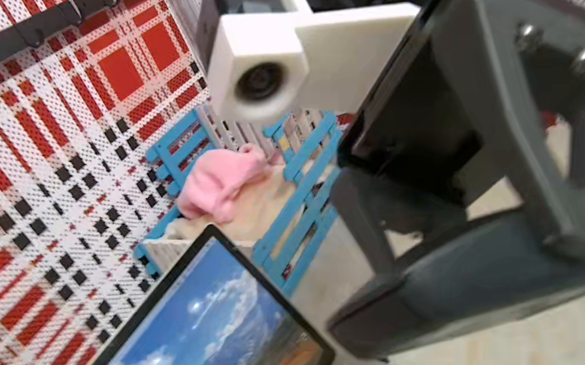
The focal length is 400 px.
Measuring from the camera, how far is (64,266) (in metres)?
0.579

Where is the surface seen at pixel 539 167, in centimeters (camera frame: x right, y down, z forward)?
(6.3, -0.3, 11.3)

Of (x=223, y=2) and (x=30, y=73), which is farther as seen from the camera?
(x=30, y=73)

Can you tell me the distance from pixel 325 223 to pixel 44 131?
0.450 m

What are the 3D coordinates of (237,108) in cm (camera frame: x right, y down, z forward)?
(-2.2, -2.6, 15.7)

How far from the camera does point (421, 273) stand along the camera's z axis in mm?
106

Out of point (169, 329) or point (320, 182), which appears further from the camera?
point (320, 182)

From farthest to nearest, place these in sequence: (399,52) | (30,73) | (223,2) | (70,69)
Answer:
(70,69) → (30,73) → (399,52) → (223,2)

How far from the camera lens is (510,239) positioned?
11.0 cm

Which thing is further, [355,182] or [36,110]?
[36,110]

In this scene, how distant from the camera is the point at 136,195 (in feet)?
2.321

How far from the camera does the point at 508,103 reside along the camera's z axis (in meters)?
0.119

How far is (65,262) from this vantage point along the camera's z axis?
58.2 cm

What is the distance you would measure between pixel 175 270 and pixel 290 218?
0.231 meters

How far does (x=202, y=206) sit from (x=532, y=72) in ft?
1.869

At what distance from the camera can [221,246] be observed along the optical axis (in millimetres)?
416

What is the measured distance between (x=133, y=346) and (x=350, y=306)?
0.278 meters

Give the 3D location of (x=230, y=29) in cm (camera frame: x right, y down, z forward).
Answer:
(-2.2, -4.9, 14.3)

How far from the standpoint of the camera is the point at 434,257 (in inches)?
4.25

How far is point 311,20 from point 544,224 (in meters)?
0.098

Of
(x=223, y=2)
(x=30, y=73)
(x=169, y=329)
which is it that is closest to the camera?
(x=223, y=2)

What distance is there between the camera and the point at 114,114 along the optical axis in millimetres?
679

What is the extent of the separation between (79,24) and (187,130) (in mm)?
254
